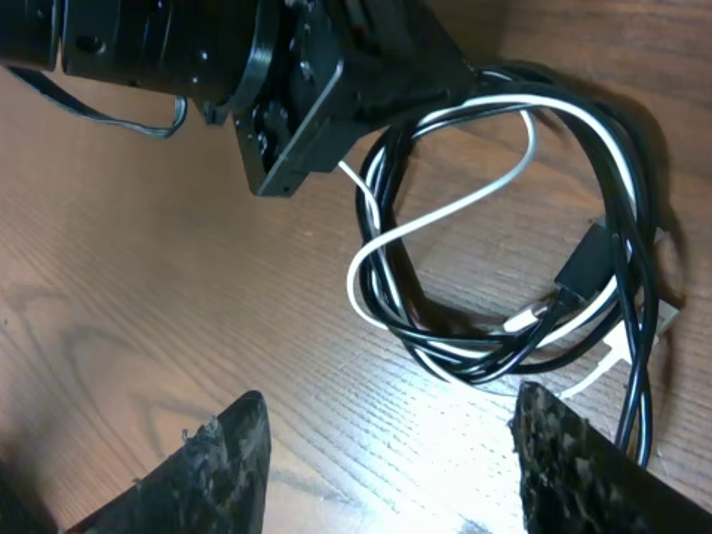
Can you tell me whether the spot at (218, 109) or the spot at (175, 140) is closer to the camera? Tell me briefly. -> Going with the spot at (218, 109).
Can you tell me whether the spot at (331, 60) or the spot at (377, 405) is closer to the camera? Tell me briefly. -> Going with the spot at (331, 60).
Can you tell me whether the spot at (579, 470) or the spot at (653, 300) is closer to the camera? Tell me briefly. -> Going with the spot at (579, 470).
Find out if the spot at (120, 149) is farther than 90 centimetres from the camera -> no
